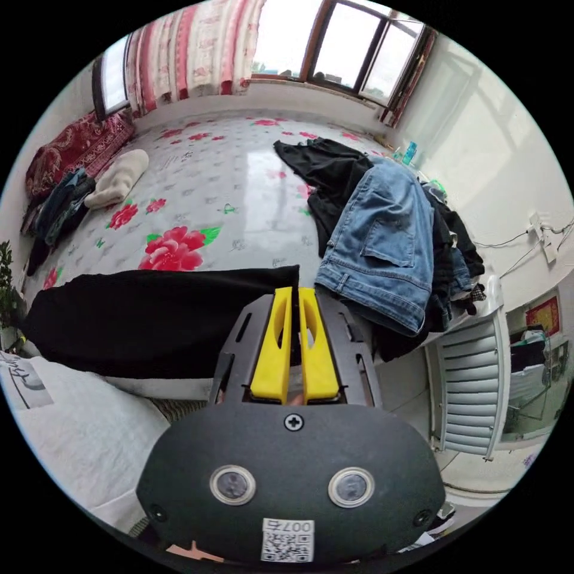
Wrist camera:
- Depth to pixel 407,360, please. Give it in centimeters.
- Its depth is about 125.3 centimeters.
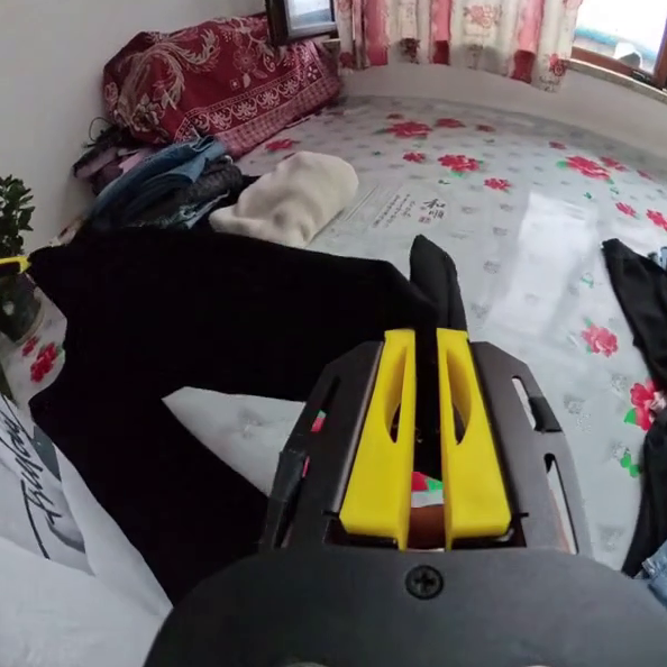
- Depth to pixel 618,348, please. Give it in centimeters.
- Its depth is about 44.1 centimeters.
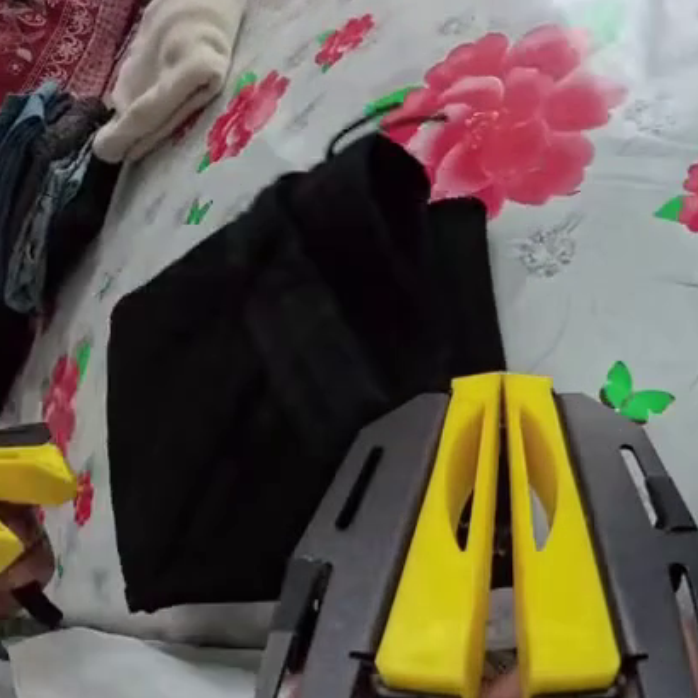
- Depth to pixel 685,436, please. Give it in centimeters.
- Its depth is about 19.5 centimeters.
